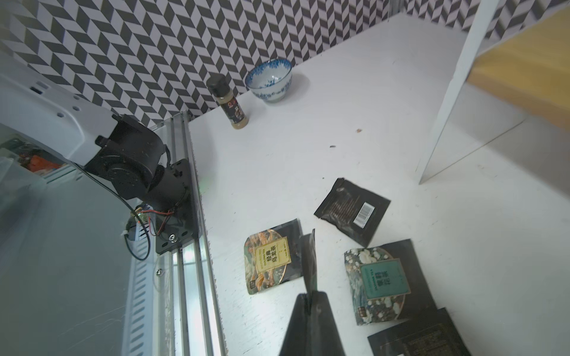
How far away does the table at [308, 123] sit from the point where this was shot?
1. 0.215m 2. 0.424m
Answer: 2
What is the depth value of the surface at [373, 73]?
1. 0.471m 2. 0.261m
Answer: 1
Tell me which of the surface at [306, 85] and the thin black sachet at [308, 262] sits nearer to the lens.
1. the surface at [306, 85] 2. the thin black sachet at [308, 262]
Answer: 2
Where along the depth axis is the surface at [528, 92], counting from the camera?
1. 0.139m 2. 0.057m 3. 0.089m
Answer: 1
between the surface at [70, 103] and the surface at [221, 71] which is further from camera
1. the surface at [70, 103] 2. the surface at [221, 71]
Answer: 2
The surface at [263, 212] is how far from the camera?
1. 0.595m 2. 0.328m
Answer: 2
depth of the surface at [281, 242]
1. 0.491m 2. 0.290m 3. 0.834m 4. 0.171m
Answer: 2
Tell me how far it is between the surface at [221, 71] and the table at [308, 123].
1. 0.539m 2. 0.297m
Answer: 2
